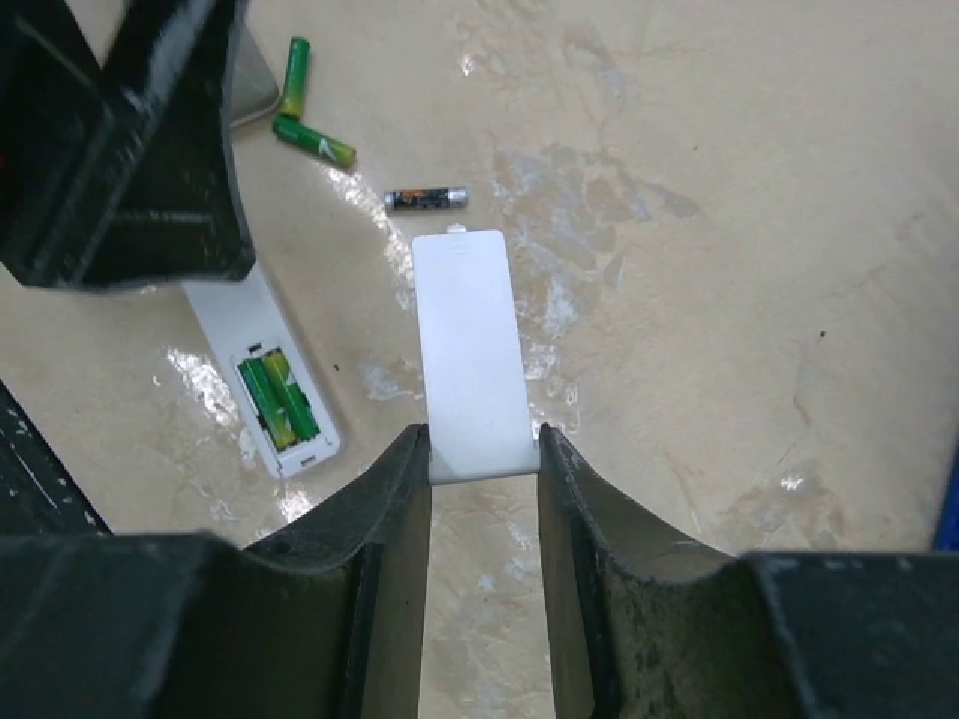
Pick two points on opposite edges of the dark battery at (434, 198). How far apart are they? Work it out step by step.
Actual size ≈ 4.3 cm
Edges: (384, 201), (467, 197)
Apparent size = sqrt((467 - 384)^2 + (201 - 197)^2) = 83 px
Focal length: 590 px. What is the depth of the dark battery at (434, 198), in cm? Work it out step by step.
Depth = focal length * actual size / apparent size = 590 * 4.3 / 83 = 30.6 cm
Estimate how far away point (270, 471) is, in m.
0.264
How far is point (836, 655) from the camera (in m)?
0.030
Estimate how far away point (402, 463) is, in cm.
11.4
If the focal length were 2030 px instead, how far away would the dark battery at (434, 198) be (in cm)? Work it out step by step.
Depth = focal length * actual size / apparent size = 2030 * 4.3 / 83 = 105.2 cm
